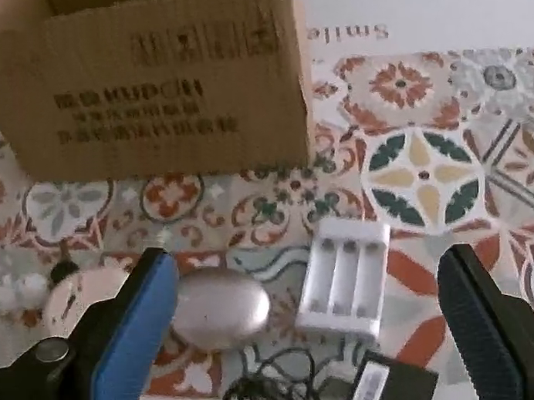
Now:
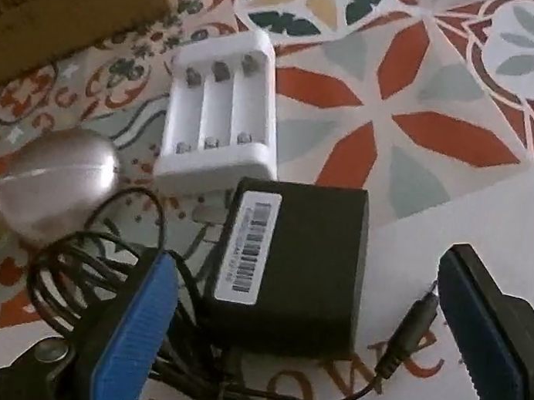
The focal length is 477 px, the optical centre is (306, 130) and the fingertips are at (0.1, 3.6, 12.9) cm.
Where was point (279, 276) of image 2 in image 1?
out of view
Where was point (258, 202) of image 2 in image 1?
[375, 371]
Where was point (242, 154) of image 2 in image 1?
[361, 325]
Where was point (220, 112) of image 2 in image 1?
[345, 281]
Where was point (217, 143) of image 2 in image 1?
[343, 309]
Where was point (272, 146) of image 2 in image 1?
[379, 318]
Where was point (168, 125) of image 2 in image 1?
[307, 282]
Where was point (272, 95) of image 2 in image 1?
[384, 276]
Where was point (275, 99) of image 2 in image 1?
[385, 279]
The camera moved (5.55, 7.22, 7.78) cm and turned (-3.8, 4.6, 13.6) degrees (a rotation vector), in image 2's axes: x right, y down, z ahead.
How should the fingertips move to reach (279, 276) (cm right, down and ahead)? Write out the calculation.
Match in image 1: out of view, so can't triangulate
Estimated depth ≈ 12.3 cm
Right of the camera = (x - centre x) × depth / focal length = (279 - 306) × 12.3 / 477 = -0.7 cm
Down from the camera = (y - centre y) × depth / focal length = (276 - 130) × 12.3 / 477 = 3.8 cm
Offset = (right, down, depth) - fingertips = (-0.7, 3.8, 12.3) - (0.1, 3.6, 12.9) = (-0.8, 0.2, -0.6) cm
Between the fingers? yes
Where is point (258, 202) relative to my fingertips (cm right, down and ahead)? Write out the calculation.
Match in image 1: (375, 371)
Lens distortion: too large to triangulate
Estimated depth ≈ 14.1 cm
Right of the camera = (x - centre x) × depth / focal length = (258 - 306) × 14.1 / 477 = -1.4 cm
Down from the camera = (y - centre y) × depth / focal length = (202 - 130) × 14.1 / 477 = 2.1 cm
Offset = (right, down, depth) - fingertips = (-1.4, 2.1, 14.1) - (0.1, 3.6, 12.9) = (-1.5, -1.5, 1.2) cm
Between the fingers? no
